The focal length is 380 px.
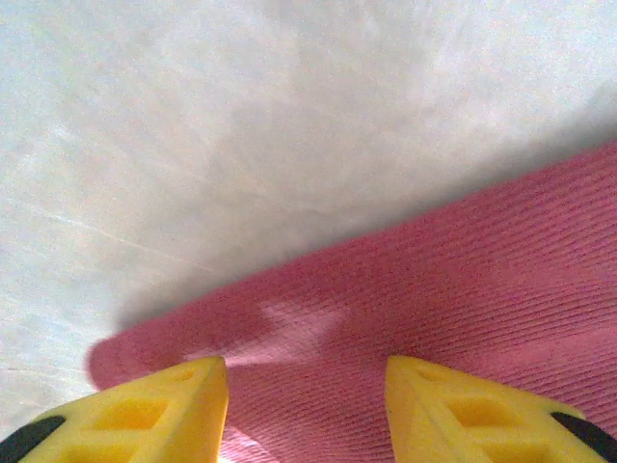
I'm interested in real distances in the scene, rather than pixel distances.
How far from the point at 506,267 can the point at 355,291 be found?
0.033m

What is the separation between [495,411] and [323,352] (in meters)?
0.042

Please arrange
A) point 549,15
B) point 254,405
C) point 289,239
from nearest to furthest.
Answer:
1. point 549,15
2. point 289,239
3. point 254,405

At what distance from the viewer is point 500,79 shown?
0.219 ft

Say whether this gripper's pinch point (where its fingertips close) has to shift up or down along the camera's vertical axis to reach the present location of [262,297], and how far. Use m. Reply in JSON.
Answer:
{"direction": "up", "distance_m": 0.019}

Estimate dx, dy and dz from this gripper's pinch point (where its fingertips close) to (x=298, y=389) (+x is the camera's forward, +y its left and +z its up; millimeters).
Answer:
(12, 2, -8)

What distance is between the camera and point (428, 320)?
89 millimetres

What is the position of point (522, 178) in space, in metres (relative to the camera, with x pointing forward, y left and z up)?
(0.074, -0.043, 0.011)

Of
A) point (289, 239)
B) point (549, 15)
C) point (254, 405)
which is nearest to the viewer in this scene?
point (549, 15)

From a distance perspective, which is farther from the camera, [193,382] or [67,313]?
[67,313]

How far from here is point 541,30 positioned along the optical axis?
6.2 cm

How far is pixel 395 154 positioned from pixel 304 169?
0.019 m

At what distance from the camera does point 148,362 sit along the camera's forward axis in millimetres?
104

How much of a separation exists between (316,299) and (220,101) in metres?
0.048

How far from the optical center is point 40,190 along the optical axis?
8.6cm

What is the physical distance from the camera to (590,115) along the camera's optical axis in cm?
6.8

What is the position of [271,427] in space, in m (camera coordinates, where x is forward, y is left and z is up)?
(0.111, 0.009, -0.057)

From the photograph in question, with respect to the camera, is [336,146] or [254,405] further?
[254,405]

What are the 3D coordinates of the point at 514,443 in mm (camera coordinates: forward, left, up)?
(58, -33, -32)

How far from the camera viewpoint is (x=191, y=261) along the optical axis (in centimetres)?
9.3

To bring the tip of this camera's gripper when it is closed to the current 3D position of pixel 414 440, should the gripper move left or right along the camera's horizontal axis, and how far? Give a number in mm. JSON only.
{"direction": "right", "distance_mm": 21}

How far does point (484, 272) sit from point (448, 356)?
0.078 ft

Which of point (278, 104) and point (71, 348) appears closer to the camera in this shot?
point (278, 104)

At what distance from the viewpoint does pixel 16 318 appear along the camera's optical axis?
0.355ft

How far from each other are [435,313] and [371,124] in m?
0.045

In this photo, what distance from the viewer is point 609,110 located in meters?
0.068

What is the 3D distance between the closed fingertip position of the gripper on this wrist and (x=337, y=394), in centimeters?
1.7
